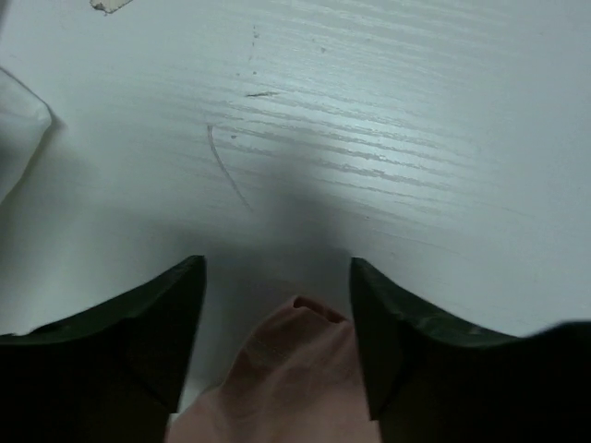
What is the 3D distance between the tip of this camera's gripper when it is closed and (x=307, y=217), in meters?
0.024

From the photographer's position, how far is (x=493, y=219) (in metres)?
0.151

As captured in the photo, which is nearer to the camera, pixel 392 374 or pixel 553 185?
pixel 392 374

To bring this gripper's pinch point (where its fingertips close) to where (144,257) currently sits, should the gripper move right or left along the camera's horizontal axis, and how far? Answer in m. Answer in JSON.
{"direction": "left", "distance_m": 0.057}

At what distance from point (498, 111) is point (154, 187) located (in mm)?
143

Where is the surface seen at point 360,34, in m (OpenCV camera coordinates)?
(0.028, -0.074, 0.140)

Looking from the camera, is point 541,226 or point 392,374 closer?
point 392,374

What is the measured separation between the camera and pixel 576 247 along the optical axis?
0.152 m

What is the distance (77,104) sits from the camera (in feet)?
0.481

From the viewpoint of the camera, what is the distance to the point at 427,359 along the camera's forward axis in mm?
65

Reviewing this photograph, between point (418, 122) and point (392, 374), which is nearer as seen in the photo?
point (392, 374)

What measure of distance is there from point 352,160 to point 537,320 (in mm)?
109

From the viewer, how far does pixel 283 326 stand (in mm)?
158

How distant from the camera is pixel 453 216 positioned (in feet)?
0.494

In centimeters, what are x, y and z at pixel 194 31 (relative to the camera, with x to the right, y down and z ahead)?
(-3.7, -7.6, 14.1)

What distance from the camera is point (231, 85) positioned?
14.4 cm

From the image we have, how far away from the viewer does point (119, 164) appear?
150 millimetres

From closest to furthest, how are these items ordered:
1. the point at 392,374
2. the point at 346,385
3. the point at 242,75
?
the point at 392,374
the point at 242,75
the point at 346,385

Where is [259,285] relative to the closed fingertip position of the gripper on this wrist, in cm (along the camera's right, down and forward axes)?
(-0.7, 1.0, 0.9)

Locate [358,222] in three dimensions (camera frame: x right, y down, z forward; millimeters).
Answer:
(29, -1, 152)

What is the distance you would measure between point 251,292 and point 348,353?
0.051 m

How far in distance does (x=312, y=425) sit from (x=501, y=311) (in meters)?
0.099

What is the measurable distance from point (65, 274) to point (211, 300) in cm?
6.6

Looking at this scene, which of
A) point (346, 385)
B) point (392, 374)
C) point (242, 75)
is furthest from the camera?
point (346, 385)

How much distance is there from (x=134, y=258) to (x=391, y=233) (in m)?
0.111

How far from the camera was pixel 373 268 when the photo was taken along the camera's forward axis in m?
0.128

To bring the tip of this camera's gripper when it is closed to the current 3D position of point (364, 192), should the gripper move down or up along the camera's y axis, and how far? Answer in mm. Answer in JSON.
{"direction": "up", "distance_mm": 30}
